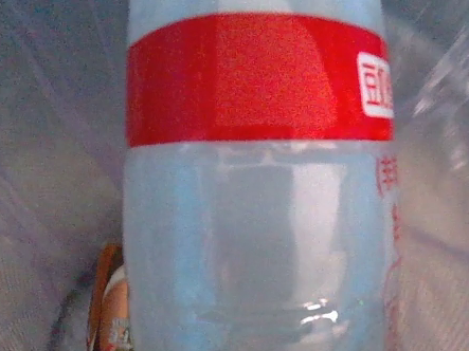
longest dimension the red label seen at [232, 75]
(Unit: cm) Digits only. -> 4.1
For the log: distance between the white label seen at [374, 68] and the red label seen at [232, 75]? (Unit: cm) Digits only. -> 2.3
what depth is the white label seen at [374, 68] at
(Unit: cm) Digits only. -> 6.4
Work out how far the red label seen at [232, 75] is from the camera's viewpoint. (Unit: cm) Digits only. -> 5.5
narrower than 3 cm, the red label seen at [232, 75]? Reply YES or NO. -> YES
